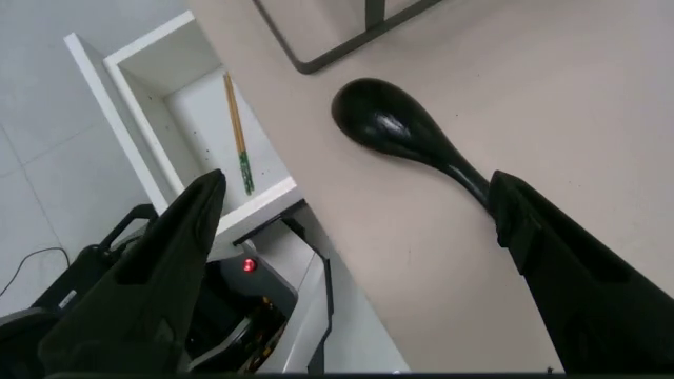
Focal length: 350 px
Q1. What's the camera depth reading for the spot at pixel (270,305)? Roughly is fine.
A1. 0.81 m.

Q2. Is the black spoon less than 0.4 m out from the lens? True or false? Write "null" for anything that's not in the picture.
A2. True.

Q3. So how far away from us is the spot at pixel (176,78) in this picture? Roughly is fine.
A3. 0.62 m.

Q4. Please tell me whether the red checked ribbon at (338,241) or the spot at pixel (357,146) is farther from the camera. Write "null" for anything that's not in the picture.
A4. null

